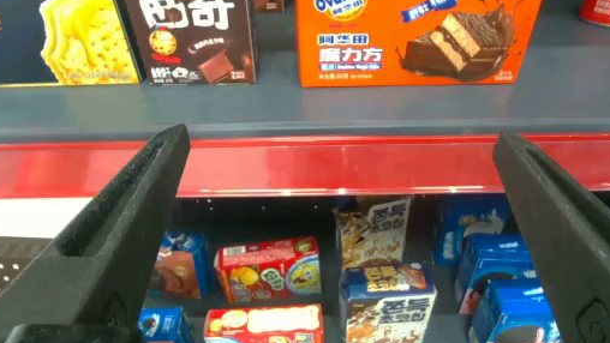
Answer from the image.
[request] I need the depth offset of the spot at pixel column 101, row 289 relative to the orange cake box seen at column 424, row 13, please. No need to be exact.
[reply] -18 cm
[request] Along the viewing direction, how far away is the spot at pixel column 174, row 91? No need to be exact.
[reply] 30 cm
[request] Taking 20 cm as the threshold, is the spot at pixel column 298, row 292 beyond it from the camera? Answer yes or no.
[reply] Yes
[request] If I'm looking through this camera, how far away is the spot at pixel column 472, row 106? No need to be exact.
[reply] 27 cm
